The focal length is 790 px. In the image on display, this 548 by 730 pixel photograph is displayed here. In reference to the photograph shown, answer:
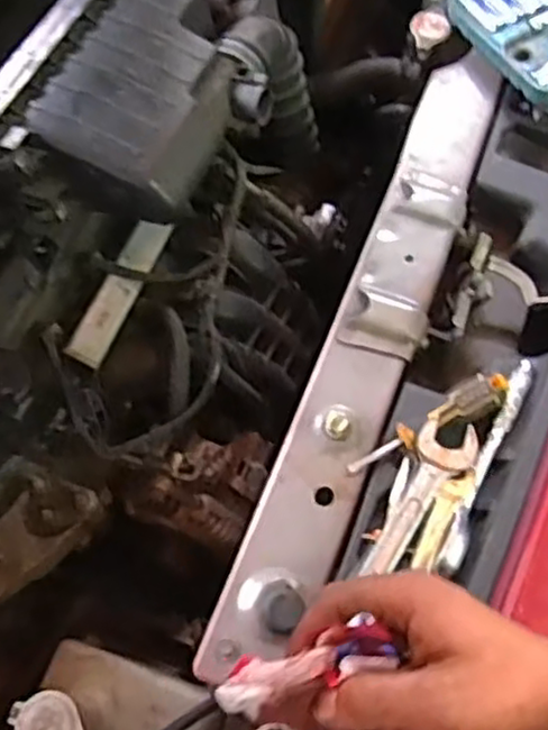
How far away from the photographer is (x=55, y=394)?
0.72 meters

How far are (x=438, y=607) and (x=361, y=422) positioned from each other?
0.28 m

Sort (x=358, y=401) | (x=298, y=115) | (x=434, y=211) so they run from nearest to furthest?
(x=358, y=401)
(x=434, y=211)
(x=298, y=115)

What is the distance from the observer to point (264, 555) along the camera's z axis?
596 millimetres

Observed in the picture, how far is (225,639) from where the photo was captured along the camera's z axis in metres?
0.57

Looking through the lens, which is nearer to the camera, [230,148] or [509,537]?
[509,537]

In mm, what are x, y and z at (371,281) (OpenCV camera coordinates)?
(85, -73, 678)

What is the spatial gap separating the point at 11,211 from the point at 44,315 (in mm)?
99

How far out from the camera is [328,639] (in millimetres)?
372

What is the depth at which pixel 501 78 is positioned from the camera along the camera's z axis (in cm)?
77.7

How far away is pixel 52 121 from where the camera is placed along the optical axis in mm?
643

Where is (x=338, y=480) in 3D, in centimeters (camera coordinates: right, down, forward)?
(5.1, 8.9, 61.5)

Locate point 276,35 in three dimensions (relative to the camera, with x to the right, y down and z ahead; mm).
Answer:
(3, -324, 755)

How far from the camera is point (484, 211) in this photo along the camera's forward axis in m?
0.76

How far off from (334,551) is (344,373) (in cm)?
14.5

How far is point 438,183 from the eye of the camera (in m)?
0.73

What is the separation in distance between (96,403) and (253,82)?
0.32 meters

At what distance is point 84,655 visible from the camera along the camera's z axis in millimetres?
706

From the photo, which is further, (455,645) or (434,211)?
(434,211)

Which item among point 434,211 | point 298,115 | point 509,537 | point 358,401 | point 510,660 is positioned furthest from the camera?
point 298,115

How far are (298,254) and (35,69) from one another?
32.3cm

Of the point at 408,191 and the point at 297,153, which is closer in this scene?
the point at 408,191

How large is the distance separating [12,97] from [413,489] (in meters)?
0.45
